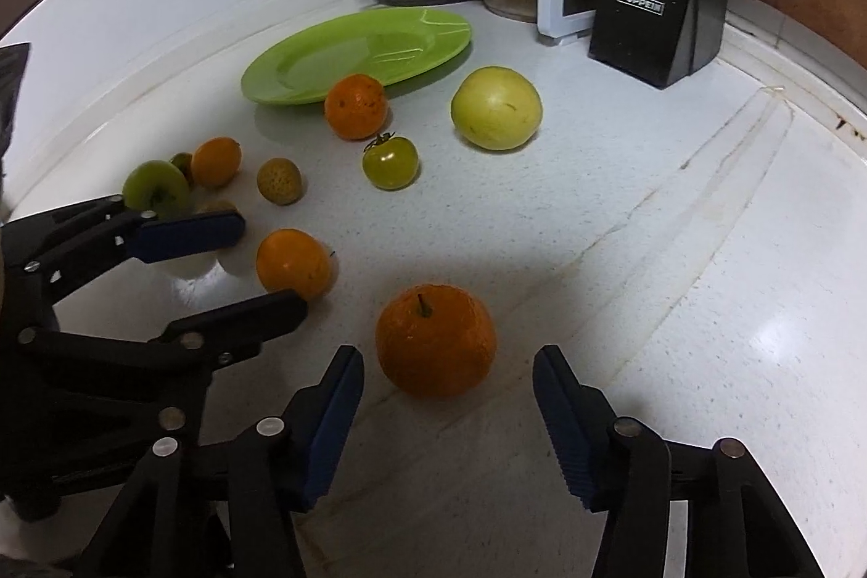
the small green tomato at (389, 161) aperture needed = 3.0cm
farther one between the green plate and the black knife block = The green plate
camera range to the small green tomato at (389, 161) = 18.9cm
